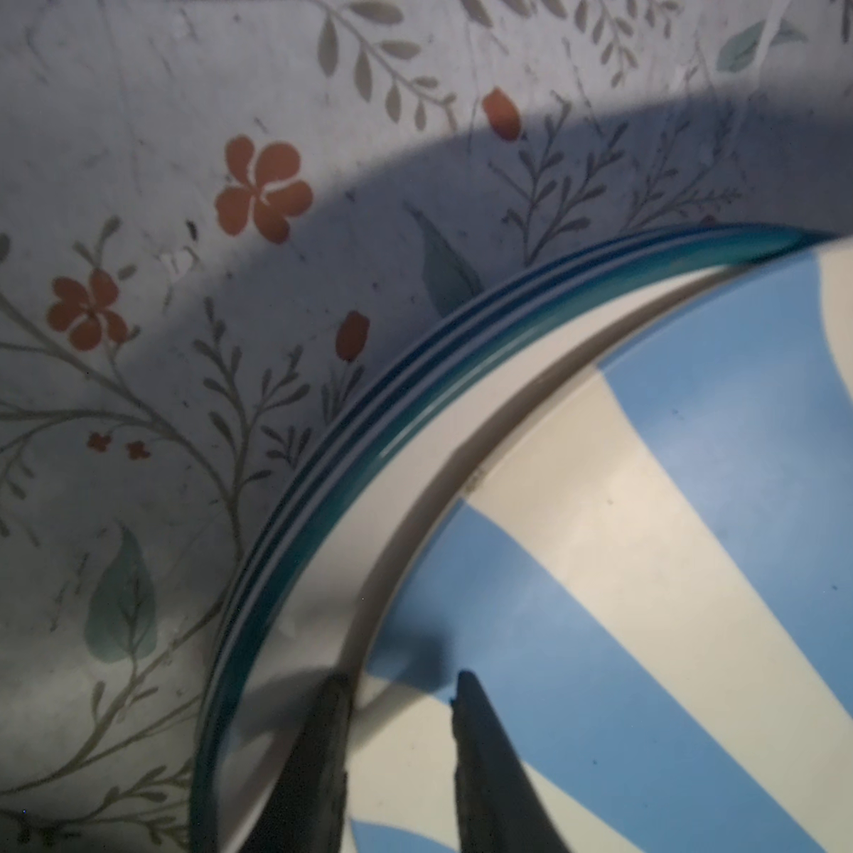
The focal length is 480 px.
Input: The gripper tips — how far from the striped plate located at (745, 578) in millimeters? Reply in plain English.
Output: 80 millimeters from the fingertips.
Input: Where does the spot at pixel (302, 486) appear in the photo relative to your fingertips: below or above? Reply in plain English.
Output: The spot at pixel (302, 486) appears above the fingertips in the photo.
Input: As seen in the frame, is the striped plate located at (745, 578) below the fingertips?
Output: No.
